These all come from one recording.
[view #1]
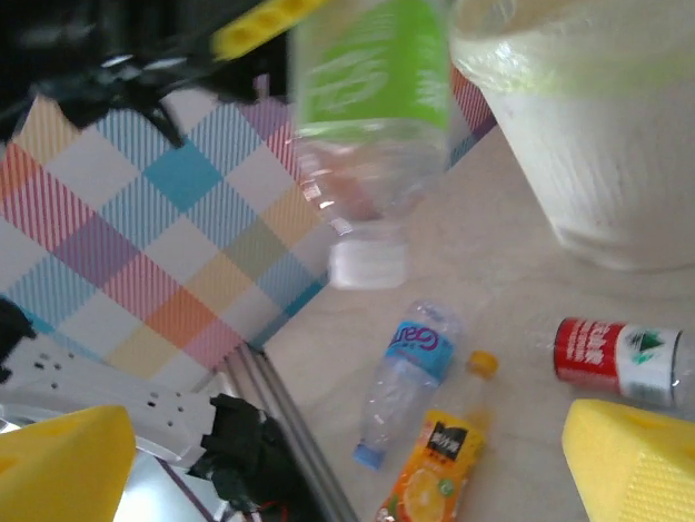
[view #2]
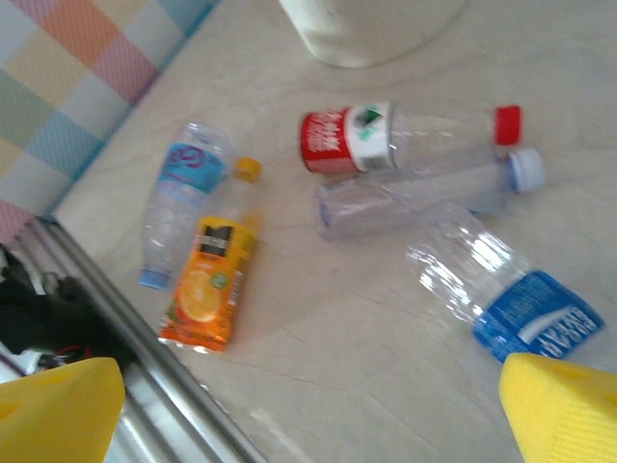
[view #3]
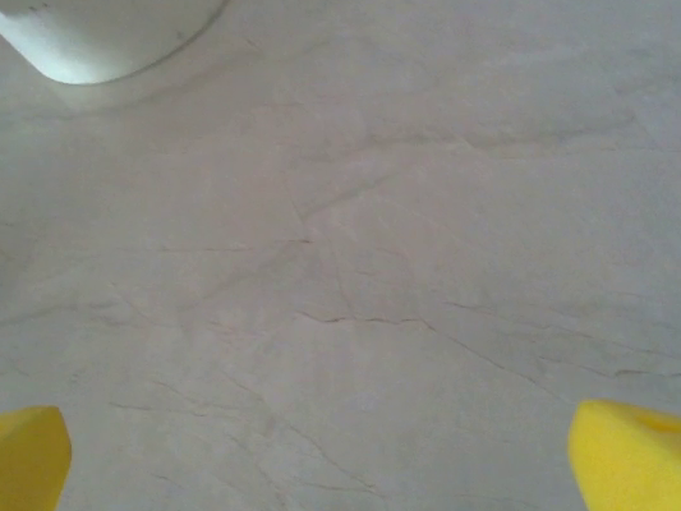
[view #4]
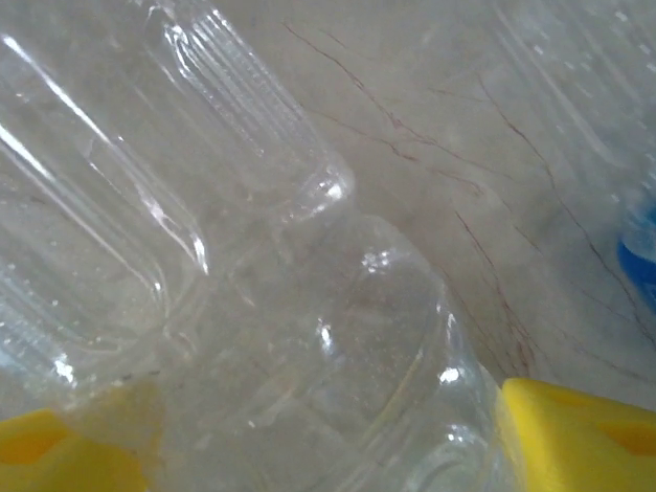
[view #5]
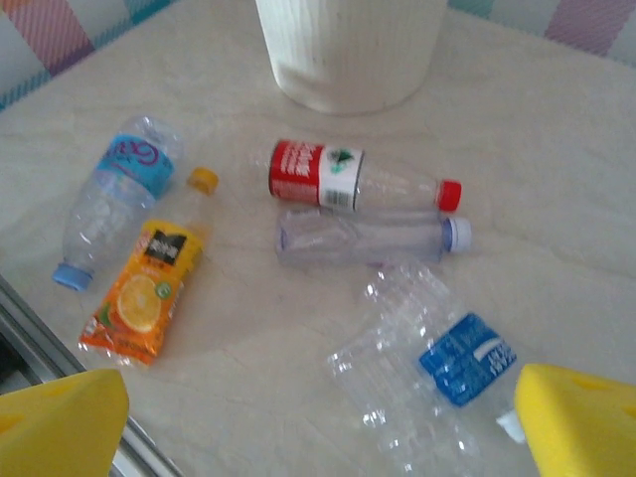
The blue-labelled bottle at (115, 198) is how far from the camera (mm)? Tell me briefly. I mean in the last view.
Around 391 millimeters.
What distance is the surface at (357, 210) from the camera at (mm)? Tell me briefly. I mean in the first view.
Estimated at 179 millimeters.
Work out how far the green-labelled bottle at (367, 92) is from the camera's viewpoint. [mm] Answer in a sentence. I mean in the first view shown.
The green-labelled bottle at (367, 92) sits about 158 millimeters away.
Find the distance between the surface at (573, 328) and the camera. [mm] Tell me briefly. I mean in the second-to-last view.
Depth: 107 millimeters.
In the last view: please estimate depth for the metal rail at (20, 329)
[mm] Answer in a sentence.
That's 385 millimeters.
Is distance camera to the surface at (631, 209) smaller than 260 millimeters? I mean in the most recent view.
no
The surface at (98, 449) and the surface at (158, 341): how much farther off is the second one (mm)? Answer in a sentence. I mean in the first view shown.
I'd say 655 millimeters.
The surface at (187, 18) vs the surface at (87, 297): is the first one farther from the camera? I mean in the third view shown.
yes
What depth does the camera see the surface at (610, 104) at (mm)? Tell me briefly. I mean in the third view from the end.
304 millimeters or so.
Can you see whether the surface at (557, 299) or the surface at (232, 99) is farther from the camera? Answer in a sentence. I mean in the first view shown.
The surface at (557, 299) is further away.
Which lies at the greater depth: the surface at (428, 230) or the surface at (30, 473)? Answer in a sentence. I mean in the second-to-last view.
The surface at (428, 230) is further.
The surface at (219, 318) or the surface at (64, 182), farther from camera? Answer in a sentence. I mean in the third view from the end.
I'd go with the surface at (64, 182).
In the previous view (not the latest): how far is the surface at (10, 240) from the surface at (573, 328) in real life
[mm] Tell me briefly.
Around 165 millimeters, point to point.
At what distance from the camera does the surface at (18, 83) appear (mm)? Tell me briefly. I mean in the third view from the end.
Maybe 448 millimeters.
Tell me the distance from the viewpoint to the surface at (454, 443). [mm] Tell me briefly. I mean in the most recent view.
Roughly 309 millimeters.
